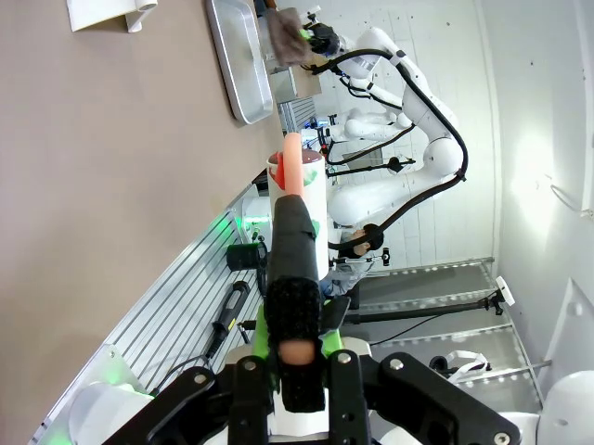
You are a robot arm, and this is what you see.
Prompt: If you measured from the camera, would pixel (402, 329) or pixel (507, 363) be closer?
Response: pixel (507, 363)

Prompt: What's the distance to pixel (558, 374) from the camera position in metres? A rough figure will do.
Response: 2.3 meters

Prompt: How much distance lies between pixel (558, 374) and pixel (491, 333), point to point in metres? A rough figure will do.
Response: 0.9 meters

Prompt: If you measured straight from pixel (351, 202) to pixel (507, 363) with a ruler, what would you get in metres? A rough figure will do.
Response: 2.9 meters

Prompt: depth from camera for pixel (351, 202)
Report lengths in metres. A rough figure will do.
Response: 1.0 meters

Prompt: I'm trying to figure out if pixel (359, 429) or pixel (491, 333) is closer to the camera. Which?
Response: pixel (359, 429)

